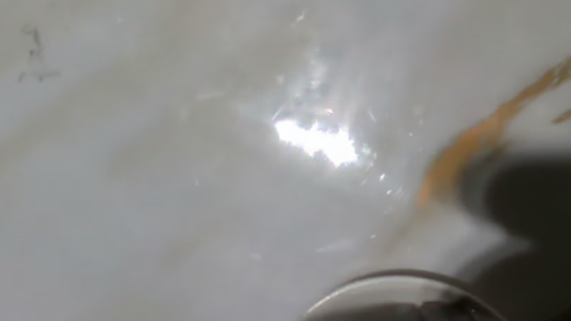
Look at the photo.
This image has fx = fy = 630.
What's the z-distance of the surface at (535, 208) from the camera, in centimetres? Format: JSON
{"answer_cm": 21.7}
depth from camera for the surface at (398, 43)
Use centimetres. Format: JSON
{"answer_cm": 22.5}
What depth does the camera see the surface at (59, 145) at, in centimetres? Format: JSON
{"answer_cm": 24.6}
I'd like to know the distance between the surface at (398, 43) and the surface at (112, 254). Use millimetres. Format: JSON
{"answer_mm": 132}
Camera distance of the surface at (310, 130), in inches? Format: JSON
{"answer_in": 9.1}
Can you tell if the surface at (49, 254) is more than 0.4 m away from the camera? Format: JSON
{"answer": false}
